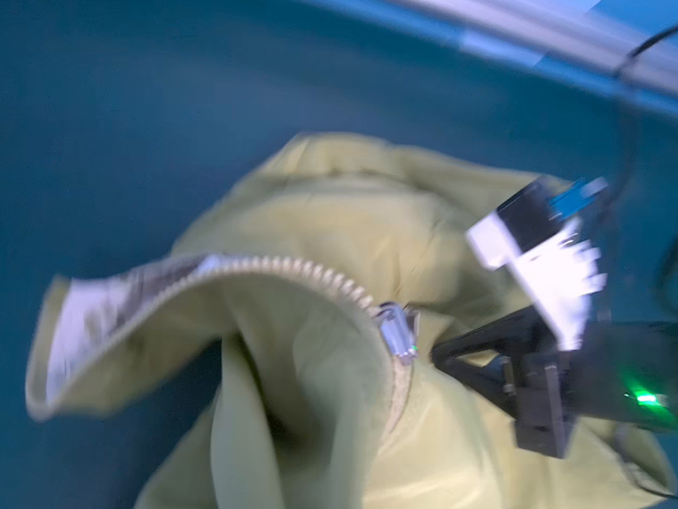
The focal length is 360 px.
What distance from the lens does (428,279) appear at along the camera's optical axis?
311mm

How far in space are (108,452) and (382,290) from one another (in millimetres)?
232

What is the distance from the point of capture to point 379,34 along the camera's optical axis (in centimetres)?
45.8

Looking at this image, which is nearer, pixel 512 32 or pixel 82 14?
pixel 82 14

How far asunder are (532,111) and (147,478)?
58.5cm

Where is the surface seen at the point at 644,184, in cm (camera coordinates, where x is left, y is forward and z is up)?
(-44.6, 55.7, 9.1)

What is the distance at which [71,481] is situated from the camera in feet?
0.73

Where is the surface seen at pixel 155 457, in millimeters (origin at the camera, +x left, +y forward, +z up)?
(135, 244, -139)

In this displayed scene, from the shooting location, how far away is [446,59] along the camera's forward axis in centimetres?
48.8

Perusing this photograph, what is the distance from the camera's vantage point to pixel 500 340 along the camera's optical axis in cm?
24.5

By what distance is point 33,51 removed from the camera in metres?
0.31

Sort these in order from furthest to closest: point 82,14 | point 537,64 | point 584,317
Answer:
1. point 537,64
2. point 82,14
3. point 584,317

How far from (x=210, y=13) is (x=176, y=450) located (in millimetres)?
382

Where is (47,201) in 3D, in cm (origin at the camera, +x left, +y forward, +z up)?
(22.7, 27.8, 3.8)

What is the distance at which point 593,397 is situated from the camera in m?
0.20

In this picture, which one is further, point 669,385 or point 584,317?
point 584,317

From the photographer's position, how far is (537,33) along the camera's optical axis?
16.62 inches

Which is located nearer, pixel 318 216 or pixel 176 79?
pixel 318 216

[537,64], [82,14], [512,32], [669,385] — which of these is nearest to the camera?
[669,385]

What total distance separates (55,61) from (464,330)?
41.4cm

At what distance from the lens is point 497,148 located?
0.47 metres

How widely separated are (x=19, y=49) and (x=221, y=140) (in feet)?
0.56

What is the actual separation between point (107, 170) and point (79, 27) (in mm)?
131
